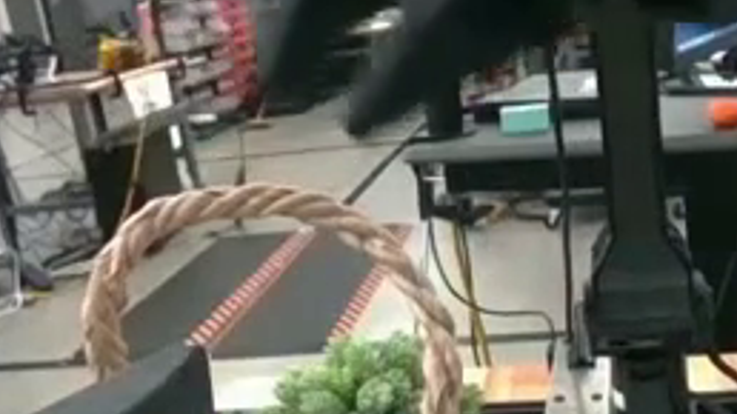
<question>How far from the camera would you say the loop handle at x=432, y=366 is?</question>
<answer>I'd say 28 cm.</answer>
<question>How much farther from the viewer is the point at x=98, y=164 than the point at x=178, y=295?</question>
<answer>The point at x=98, y=164 sits 67 cm further back.</answer>
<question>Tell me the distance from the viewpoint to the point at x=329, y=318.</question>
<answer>I'd say 320 cm.</answer>
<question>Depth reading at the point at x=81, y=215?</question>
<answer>Roughly 459 cm.</answer>
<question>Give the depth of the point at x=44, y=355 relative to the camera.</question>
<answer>About 328 cm from the camera.</answer>
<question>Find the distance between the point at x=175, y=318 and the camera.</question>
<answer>The camera is 344 cm from the point at x=175, y=318.</answer>
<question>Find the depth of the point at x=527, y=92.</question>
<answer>125 cm from the camera.</answer>
